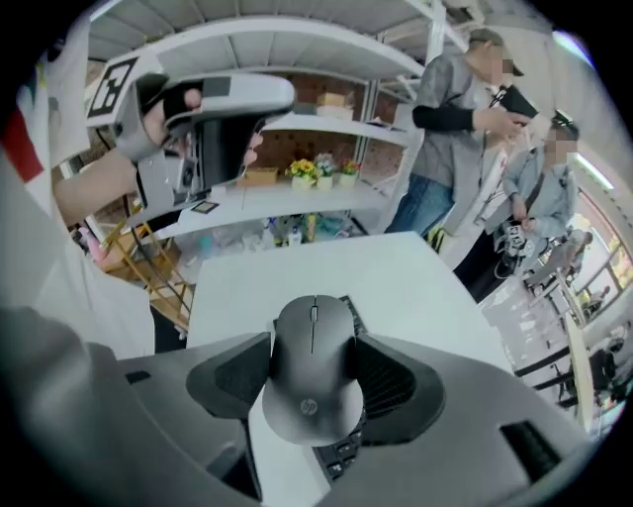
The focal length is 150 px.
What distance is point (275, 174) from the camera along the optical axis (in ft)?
3.00

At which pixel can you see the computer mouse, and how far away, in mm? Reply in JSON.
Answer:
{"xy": [311, 366], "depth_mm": 89}

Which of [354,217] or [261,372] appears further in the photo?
[354,217]

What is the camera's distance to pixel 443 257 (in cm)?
148.8

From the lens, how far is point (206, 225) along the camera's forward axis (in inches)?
26.09

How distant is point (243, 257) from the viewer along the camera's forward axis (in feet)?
1.00

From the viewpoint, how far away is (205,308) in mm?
223

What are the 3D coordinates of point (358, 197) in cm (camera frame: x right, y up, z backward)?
(30.2, 42.7, -97.0)

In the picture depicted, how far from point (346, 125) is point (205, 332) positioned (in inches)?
33.67

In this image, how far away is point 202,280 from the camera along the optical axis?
0.839 ft

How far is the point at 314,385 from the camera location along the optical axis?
0.268 feet

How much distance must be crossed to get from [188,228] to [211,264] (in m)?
0.57

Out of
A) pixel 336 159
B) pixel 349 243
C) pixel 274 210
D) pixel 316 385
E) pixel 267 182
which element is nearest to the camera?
pixel 316 385

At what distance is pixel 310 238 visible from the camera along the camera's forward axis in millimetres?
1292

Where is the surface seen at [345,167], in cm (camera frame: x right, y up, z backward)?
(21.7, 64.9, -95.1)

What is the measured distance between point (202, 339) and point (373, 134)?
97.0 centimetres

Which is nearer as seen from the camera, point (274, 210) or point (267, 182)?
point (274, 210)

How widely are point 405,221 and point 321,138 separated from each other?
99.0 cm
